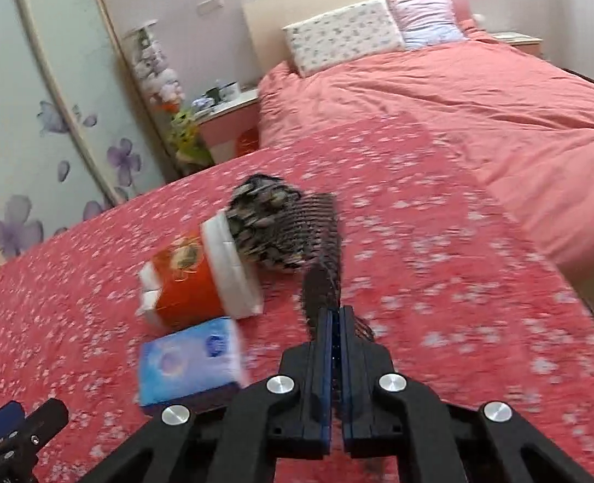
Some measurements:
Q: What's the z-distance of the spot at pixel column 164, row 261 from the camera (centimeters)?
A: Roughly 23.6 centimeters
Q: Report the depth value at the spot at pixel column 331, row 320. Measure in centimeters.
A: Roughly 10.8 centimeters
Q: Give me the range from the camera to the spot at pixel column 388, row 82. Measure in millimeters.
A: Roughly 1305 millimeters
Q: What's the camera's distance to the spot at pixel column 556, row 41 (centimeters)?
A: Roughly 185.0 centimeters
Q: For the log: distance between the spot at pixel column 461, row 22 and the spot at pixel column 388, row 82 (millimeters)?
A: Roughly 1110 millimeters
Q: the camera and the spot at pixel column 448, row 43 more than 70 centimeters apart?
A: Yes
